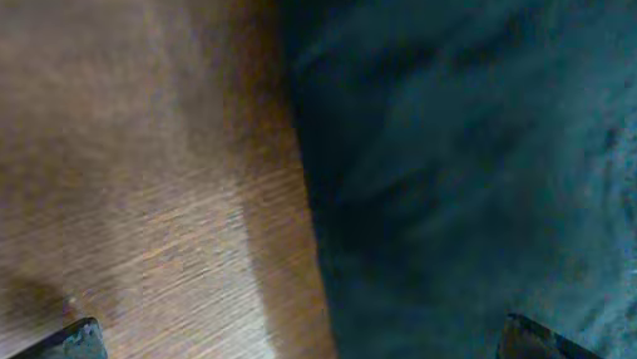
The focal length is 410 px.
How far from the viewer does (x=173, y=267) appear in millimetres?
117

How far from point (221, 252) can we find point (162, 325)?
1.07 inches

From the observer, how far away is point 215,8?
0.11 meters

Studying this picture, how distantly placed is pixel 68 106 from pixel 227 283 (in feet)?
0.22

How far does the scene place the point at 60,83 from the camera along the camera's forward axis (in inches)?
3.79

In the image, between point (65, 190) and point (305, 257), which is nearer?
point (65, 190)

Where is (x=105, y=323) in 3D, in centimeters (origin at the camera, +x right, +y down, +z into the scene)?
(-5.9, 4.0, 10.9)

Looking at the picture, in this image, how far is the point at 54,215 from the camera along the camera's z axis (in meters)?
0.10

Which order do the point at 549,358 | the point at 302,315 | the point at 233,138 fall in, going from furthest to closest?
the point at 302,315 > the point at 233,138 > the point at 549,358

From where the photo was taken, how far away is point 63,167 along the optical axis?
0.10 meters

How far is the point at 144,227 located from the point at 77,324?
32 millimetres

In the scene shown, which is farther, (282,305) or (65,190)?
(282,305)

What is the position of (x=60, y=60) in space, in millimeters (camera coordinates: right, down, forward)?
(-62, -28, 96)

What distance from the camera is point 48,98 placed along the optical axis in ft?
0.31

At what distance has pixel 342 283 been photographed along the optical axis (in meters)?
0.14

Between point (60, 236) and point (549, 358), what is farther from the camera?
point (60, 236)

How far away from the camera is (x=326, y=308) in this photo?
0.15 meters

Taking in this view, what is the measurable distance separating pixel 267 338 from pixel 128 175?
0.07m

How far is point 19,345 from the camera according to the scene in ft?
0.33

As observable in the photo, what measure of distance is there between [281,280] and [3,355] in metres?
0.08

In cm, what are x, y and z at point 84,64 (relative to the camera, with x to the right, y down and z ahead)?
(-5.7, -2.8, 9.8)

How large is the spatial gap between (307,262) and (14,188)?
0.287 ft

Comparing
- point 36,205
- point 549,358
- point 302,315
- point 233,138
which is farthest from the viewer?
point 302,315
